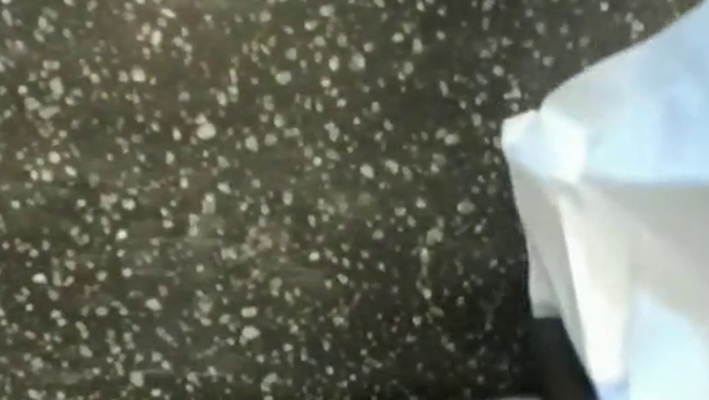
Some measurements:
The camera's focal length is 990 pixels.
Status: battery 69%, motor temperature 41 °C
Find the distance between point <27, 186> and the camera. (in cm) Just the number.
19.3
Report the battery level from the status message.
69%
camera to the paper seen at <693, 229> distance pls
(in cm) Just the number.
12.9
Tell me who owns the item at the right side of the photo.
The photo can't tell me who owns it.
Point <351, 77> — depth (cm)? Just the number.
17.6
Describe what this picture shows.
A blurry close-up shows a dark surface covered in pale speckles, with a white, folded, paper-like or cloth-like item at the right edge.
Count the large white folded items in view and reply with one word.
One
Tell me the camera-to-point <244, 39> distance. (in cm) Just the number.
17.7
